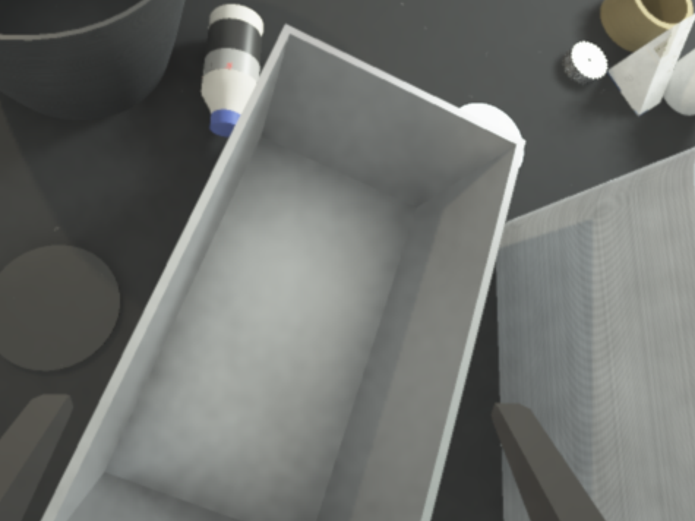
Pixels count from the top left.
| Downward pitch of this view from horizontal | 70° |
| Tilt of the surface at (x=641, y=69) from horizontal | 90° |
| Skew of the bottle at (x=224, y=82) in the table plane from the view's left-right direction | 89° |
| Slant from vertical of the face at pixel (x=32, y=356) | 90° |
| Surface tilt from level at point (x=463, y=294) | 90° |
